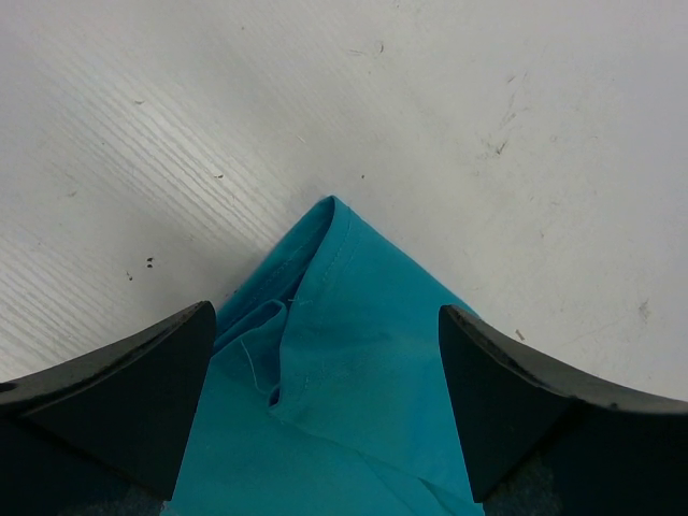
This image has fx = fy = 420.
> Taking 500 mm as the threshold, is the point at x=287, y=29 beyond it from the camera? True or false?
false
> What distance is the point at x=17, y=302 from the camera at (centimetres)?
I'd say 17.5 cm.
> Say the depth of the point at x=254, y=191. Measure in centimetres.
Estimated at 20.8 cm.
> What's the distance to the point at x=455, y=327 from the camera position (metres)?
Depth: 0.128 m.
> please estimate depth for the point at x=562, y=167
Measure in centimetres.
It's about 28.3 cm away.
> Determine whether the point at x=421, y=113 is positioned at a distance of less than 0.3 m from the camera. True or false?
true
